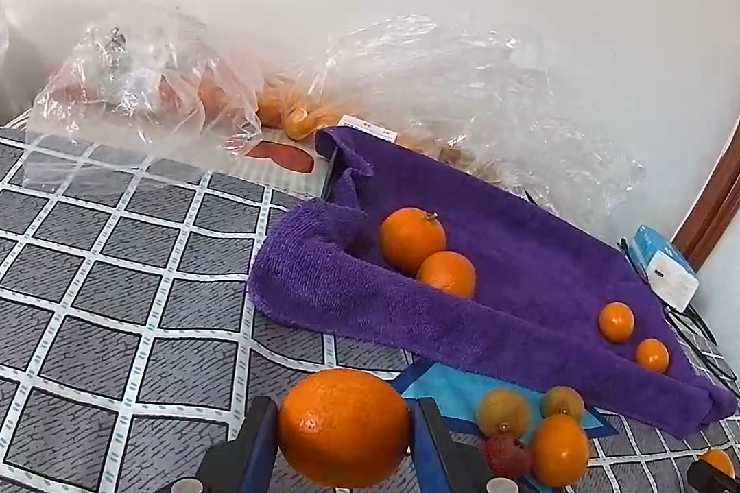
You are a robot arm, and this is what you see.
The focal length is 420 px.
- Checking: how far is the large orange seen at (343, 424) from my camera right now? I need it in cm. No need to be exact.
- 10 cm or so.
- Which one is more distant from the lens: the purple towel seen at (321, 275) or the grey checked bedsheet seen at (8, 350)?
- The purple towel is more distant.
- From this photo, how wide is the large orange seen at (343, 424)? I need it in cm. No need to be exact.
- That'd be about 4 cm.
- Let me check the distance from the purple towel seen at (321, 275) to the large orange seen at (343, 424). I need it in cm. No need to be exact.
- Estimated: 10 cm.
